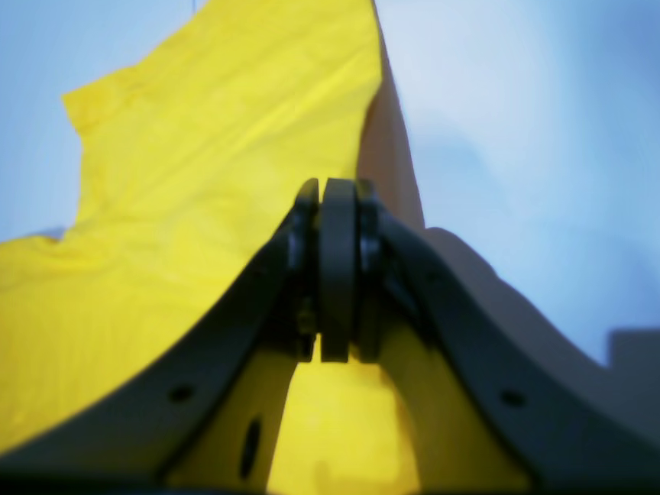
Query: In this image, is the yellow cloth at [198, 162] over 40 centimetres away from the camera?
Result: No
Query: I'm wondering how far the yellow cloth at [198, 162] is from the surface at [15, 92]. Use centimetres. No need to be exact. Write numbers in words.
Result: Twenty-four centimetres
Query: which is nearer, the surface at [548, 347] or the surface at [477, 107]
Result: The surface at [548, 347]
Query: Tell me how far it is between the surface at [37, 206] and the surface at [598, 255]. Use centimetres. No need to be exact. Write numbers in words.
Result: Thirty-four centimetres
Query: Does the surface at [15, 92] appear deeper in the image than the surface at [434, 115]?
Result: Yes
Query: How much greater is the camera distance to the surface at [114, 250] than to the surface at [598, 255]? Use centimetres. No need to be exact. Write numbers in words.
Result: Twelve centimetres
